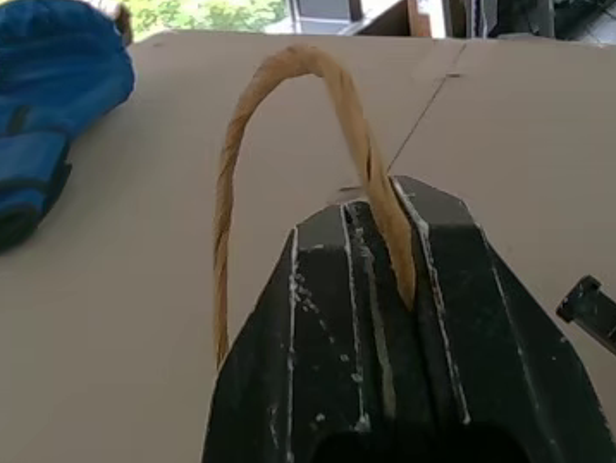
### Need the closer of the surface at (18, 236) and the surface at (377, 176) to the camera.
the surface at (377, 176)

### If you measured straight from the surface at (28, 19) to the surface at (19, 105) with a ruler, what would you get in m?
approximately 0.077 m

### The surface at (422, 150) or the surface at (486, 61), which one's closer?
the surface at (422, 150)

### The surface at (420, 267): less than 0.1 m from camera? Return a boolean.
true

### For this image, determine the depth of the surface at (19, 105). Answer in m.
approximately 0.534 m

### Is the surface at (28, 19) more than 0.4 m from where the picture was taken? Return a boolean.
true

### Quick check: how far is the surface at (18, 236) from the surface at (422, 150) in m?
approximately 0.281 m

